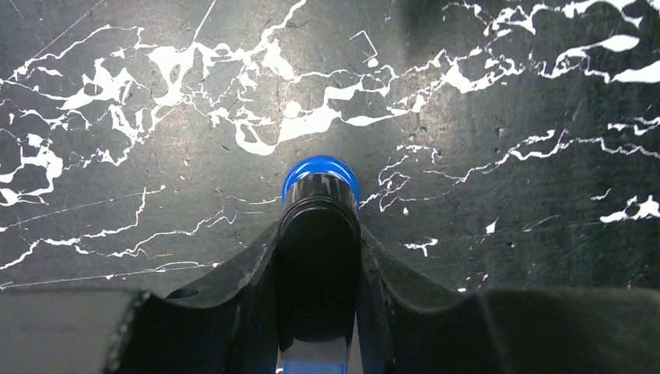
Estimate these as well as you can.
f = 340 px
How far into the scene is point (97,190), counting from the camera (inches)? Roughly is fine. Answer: 7 in
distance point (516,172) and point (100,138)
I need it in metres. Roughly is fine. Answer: 0.21 m
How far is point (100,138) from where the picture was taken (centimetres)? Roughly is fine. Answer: 17 cm
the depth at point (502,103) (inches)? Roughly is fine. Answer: 6 in
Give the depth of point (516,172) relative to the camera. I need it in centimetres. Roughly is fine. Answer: 16 cm
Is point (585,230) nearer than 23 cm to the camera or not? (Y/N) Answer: Y
